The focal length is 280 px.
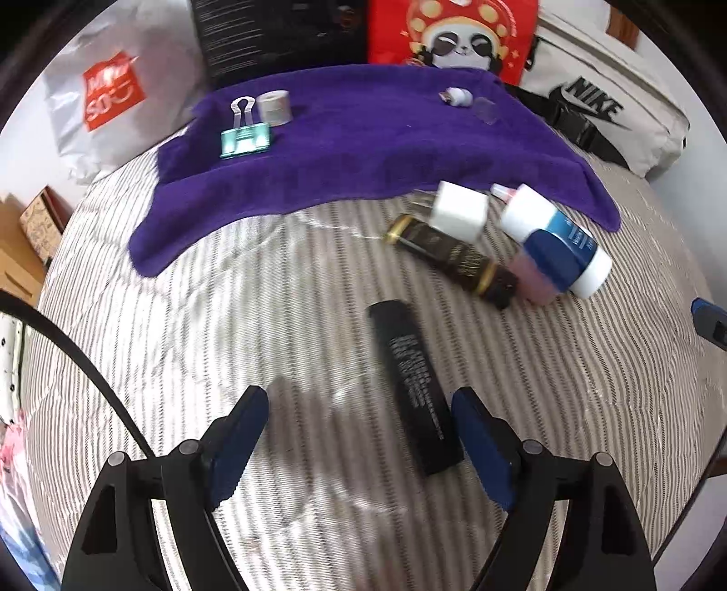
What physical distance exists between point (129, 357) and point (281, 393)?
4.24 inches

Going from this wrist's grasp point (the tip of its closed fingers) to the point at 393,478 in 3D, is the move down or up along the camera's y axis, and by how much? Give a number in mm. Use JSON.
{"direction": "down", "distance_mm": 36}

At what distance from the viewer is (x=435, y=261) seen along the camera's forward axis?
14.3cm

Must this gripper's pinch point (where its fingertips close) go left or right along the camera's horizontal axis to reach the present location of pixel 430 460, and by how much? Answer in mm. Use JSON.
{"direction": "right", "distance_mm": 30}

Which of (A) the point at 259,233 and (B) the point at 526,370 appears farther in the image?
(A) the point at 259,233

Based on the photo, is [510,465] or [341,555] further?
[341,555]

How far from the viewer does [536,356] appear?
0.127 metres

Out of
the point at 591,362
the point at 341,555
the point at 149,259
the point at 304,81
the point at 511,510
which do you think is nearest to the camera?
the point at 511,510

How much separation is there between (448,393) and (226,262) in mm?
144

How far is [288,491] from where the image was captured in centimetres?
10.3

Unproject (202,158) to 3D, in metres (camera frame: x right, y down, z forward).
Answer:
(-0.127, -0.127, 0.173)

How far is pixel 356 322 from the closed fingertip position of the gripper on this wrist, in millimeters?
32

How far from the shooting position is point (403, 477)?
105 millimetres

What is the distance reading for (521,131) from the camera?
204 mm

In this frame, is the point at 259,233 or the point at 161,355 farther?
the point at 259,233

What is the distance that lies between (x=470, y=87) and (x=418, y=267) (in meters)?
0.287

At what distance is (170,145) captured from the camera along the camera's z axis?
15.5cm

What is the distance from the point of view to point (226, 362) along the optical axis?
5.07 inches

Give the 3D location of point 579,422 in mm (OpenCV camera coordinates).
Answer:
(121, 59, 109)

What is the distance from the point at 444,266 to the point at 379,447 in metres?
0.096

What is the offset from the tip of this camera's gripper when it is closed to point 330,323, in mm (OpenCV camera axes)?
(-14, -31, 6)

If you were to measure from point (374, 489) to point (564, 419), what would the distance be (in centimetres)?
10.4

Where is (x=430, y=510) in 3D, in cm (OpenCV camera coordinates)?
(3.1, 8.6, 9.8)

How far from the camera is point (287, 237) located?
6.29 inches

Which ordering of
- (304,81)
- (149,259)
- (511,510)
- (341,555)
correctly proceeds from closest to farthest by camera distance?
1. (511,510)
2. (341,555)
3. (149,259)
4. (304,81)

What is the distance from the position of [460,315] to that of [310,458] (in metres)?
0.101

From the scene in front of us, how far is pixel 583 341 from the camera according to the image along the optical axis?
12.9 cm
